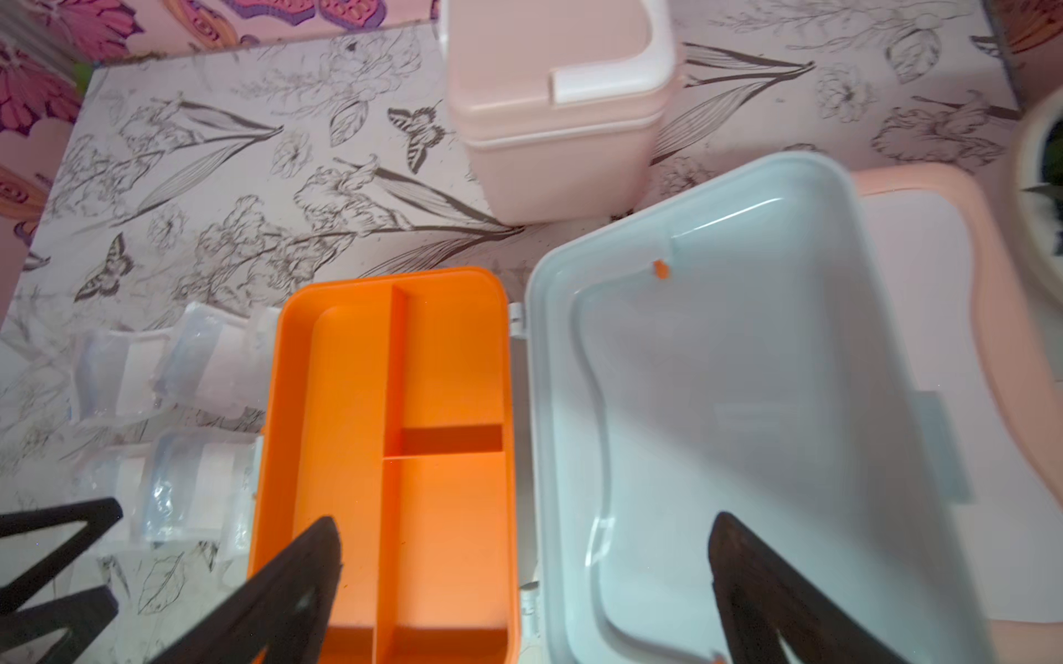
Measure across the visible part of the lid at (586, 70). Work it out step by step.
Actual span ≈ 15.0 cm
Opposite edges: (447, 70), (676, 70)
Span in the image = 676 - 447 = 229 px
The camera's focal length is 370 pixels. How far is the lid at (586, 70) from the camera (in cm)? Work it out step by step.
Distance from the camera = focal length * actual span / span in the image = 370 * 15.0 / 229 = 24.2 cm
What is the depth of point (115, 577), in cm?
36.3
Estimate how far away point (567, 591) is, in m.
0.201
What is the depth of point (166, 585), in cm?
35.4
